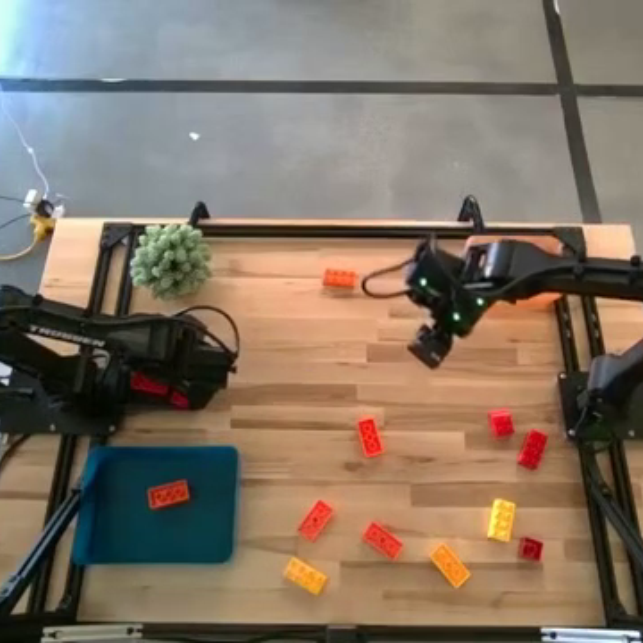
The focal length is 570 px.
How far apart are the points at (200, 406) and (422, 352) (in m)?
0.373
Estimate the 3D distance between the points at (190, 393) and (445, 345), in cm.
41.9
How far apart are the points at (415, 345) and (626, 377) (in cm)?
32.4
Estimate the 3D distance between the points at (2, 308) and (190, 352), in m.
0.247
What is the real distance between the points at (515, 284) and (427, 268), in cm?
12.3
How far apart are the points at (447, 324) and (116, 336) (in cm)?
47.9
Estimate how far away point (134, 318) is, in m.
0.760
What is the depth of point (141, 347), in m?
0.749
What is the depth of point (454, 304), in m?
0.842
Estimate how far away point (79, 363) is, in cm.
90.3
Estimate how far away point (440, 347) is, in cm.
86.2
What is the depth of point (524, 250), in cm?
73.4
